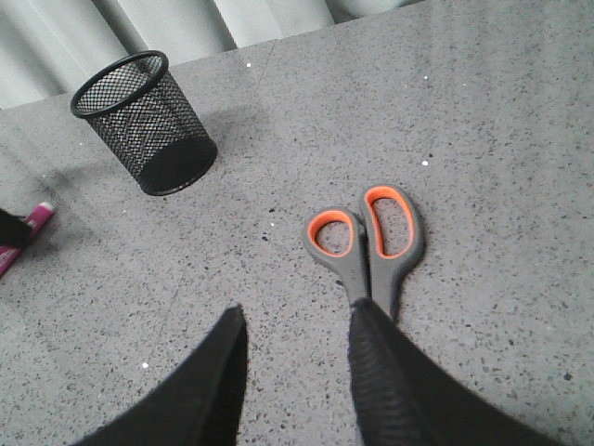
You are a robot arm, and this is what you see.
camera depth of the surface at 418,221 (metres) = 0.28
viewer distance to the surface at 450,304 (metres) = 0.25
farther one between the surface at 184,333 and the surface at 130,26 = surface at 130,26
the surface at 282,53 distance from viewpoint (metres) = 0.53
